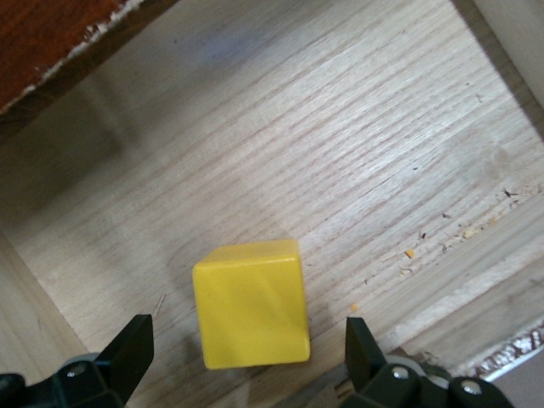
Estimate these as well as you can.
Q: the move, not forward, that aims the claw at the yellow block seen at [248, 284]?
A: left by 0.1cm and up by 2.7cm
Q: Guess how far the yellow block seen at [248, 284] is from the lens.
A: approx. 14.5cm
